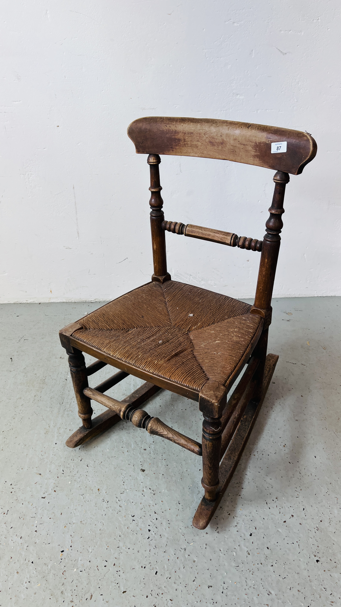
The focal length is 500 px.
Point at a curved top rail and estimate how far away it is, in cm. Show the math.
Position in the image: (224, 141)
Edge pixels: (127, 130), (315, 152)
Size in the image = √((315 − 127)² + (152 − 130)²) = 189 px
Real size ≈ 39.7 cm
Distance = focal length × real size ÷ size in the image = 500 × 39.7 ÷ 189 = 105.0 cm
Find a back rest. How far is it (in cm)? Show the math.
Position in the image: (224, 147)
Edge pixels: (182, 118), (269, 322)
Size in the image = √((269 − 182)² + (322 − 118)²) = 222 px
Real size ≈ 47.9 cm
Distance = focal length × real size ÷ size in the image = 500 × 47.9 ÷ 222 = 107.9 cm
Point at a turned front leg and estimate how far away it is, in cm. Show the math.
Position in the image: (211, 434)
Edge pixels: (210, 500), (212, 381)
Size in the image = √((212 − 210)² + (500 − 381)²) = 119 px
Real size ≈ 22.8 cm
Distance = focal length × real size ÷ size in the image = 500 × 22.8 ÷ 119 = 95.8 cm
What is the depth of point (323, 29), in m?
1.457
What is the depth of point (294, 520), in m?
1.066
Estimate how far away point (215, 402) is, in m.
0.892
